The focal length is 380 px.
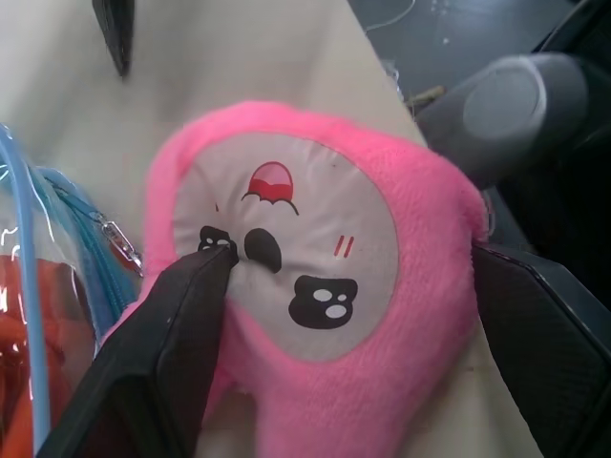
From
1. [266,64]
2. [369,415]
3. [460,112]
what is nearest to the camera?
[369,415]

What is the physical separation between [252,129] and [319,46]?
95mm

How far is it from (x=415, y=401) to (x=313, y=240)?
4.3cm

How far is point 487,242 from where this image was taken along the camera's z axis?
87 millimetres

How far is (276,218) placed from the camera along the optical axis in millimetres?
94

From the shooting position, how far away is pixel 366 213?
84 mm

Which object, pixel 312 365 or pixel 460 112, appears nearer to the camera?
pixel 312 365

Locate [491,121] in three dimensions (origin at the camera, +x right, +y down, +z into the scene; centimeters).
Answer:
(15.0, -8.8, 30.1)

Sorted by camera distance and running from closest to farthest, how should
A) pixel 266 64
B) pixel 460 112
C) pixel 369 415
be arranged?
pixel 369 415 → pixel 266 64 → pixel 460 112

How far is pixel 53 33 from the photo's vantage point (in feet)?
0.603

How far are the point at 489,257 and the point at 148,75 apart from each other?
161mm

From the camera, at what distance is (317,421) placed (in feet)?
0.250

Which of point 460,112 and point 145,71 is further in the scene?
point 460,112

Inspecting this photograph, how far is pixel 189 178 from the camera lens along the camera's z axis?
102mm

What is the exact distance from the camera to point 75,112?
0.541 ft

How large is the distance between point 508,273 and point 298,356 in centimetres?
4.7

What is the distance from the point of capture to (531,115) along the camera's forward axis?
0.914 feet

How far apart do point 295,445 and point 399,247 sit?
47 millimetres

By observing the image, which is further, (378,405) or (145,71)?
(145,71)

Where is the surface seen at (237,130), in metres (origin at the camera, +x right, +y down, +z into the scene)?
(-0.018, -0.027, 0.101)

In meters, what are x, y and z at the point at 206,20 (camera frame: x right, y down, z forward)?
(-0.048, -0.103, 0.182)

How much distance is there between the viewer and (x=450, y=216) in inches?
3.33

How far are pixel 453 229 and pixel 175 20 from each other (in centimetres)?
17.3
